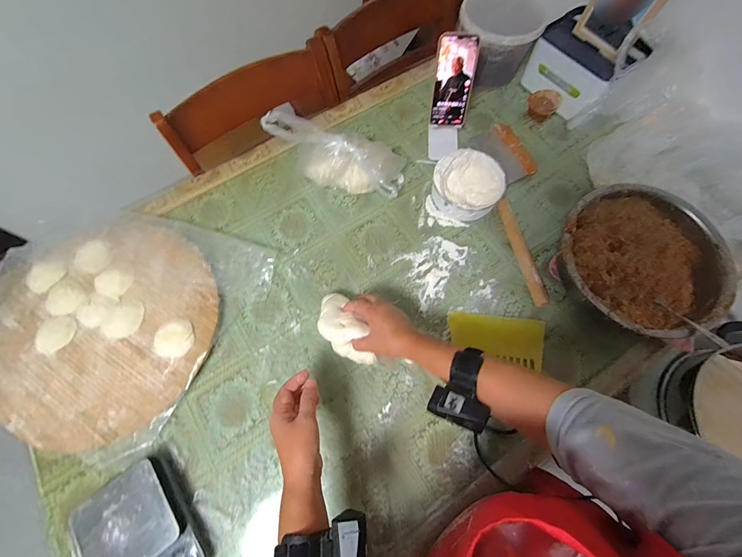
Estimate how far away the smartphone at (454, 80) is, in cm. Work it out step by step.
Edge pixels: (460, 33), (450, 126)
Real size parallel to the image plane ≈ 19.0 cm
Size in pixels = √((460 - 450)² + (126 - 33)²) = 94 px
Focal length ≈ 310 px
Distance from the camera = focal length × real size / size in pixels = 310 × 19.0 / 94 = 62.7 cm
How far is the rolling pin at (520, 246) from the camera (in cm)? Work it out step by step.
Edge pixels: (500, 201), (544, 306)
Real size parallel to the image plane ≈ 22.5 cm
Size in pixels = √((544 - 500)² + (306 - 201)²) = 114 px
Distance from the camera = focal length × real size / size in pixels = 310 × 22.5 / 114 = 61.2 cm
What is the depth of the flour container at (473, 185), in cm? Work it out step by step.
Edge pixels: (431, 186), (506, 186)
Real size parallel to the image plane ≈ 15.3 cm
Size in pixels = 506 - 431 = 75 px
Distance from the camera = focal length × real size / size in pixels = 310 × 15.3 / 75 = 63.2 cm
